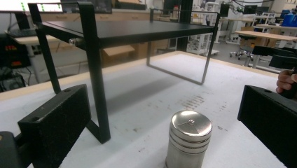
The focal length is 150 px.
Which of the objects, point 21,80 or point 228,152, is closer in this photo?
point 228,152

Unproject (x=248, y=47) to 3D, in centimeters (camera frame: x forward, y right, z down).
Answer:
(211.0, 139.2, -50.8)

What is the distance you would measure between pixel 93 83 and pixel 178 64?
432mm

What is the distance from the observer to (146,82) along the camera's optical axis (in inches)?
16.38

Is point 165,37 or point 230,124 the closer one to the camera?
point 165,37

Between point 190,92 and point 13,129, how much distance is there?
0.350 metres

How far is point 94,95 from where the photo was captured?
0.183m

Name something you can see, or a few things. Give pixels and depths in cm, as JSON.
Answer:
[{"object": "canister", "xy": [188, 143], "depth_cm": 13.9}]

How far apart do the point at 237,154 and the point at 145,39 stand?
210 mm

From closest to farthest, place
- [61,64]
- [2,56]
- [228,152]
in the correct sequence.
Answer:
[228,152], [61,64], [2,56]

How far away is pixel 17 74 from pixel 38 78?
0.200m

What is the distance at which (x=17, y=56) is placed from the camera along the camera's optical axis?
6.671ft

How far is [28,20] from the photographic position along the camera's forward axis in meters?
1.305

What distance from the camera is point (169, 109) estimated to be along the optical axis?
1.003ft

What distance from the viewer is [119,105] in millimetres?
312

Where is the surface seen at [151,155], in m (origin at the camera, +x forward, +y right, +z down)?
(0.207, 0.004, 0.098)

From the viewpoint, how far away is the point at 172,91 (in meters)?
0.375

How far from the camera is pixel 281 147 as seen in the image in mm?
66
